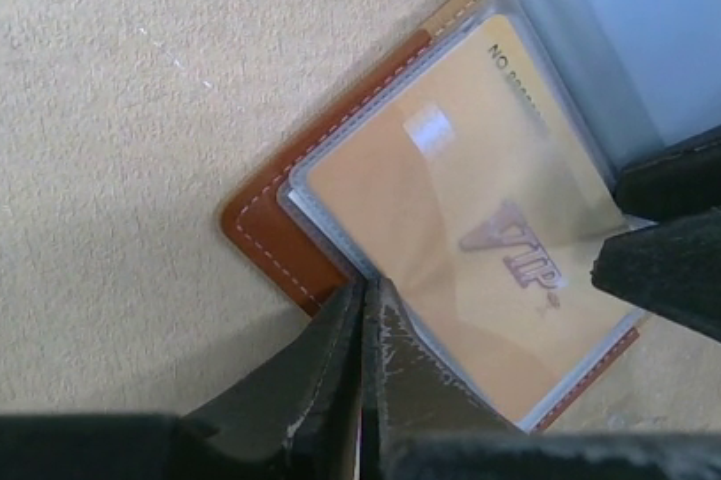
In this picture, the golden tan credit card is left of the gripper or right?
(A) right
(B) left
(A)
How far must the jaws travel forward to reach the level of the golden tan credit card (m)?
0.018 m
